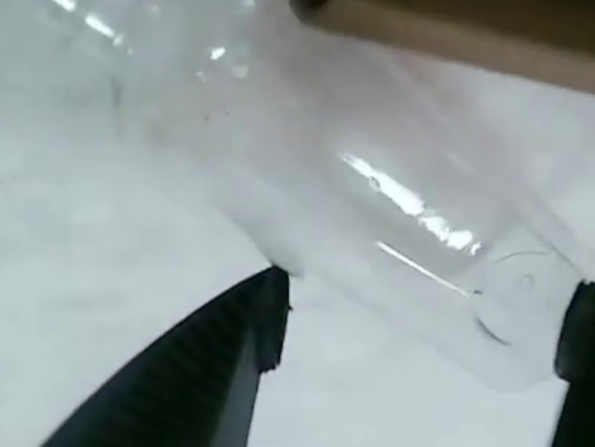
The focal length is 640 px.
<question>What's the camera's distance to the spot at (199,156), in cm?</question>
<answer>Its depth is about 15.0 centimeters.</answer>
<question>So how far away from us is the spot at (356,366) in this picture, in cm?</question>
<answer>Roughly 18.4 centimeters.</answer>
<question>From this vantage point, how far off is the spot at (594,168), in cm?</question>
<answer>16.6 centimeters from the camera.</answer>
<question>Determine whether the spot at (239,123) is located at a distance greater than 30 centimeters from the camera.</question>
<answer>no</answer>
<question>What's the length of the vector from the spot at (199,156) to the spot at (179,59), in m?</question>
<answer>0.022 meters</answer>
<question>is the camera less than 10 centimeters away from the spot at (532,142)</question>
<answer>no</answer>
